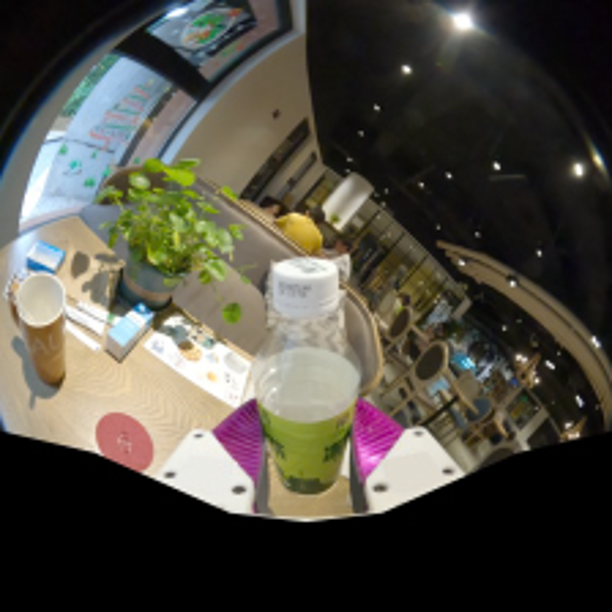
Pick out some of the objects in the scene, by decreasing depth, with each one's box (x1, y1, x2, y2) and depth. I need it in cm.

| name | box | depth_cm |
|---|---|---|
| white lamp shade | [322, 172, 374, 230] | 454.8 |
| gray sofa | [82, 167, 382, 393] | 134.0 |
| white printed paper | [145, 314, 251, 407] | 44.9 |
| green potted plant | [96, 158, 243, 309] | 33.3 |
| blue white small box | [107, 303, 153, 361] | 30.8 |

